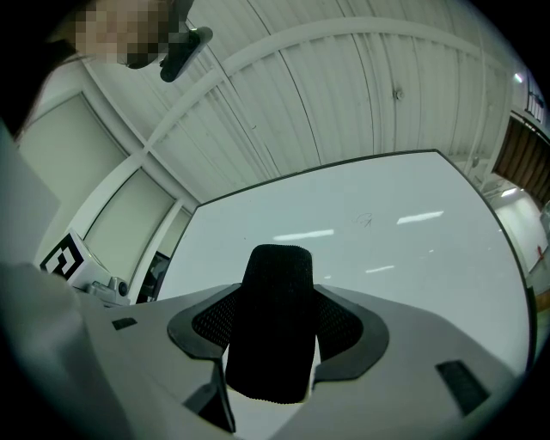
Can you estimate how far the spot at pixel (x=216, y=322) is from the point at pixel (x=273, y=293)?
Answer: 5 centimetres
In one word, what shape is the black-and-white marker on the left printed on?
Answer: Square
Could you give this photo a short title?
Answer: Whiteboard seen from a gripper
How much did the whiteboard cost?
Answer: I can't tell the whiteboard's price from this photo.
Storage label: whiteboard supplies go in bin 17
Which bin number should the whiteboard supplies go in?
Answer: The whiteboard supplies should go in bin 17.
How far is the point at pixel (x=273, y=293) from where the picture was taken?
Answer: 9 centimetres
